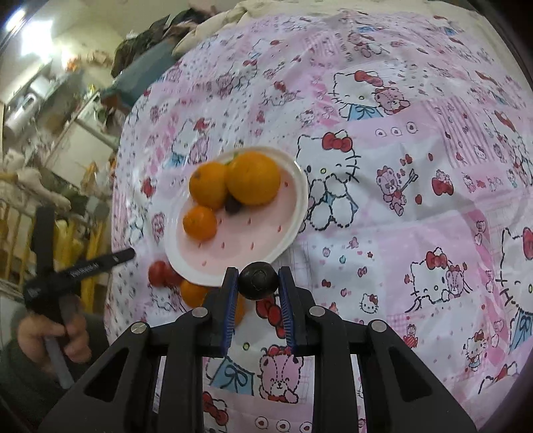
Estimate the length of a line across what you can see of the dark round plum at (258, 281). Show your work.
True size ≈ 2.3 cm
Endpoints: (258, 261), (258, 300)
Size in the image = 300 - 261 = 39 px
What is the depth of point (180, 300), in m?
0.25
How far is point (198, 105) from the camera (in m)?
0.40
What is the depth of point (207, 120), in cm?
36.6
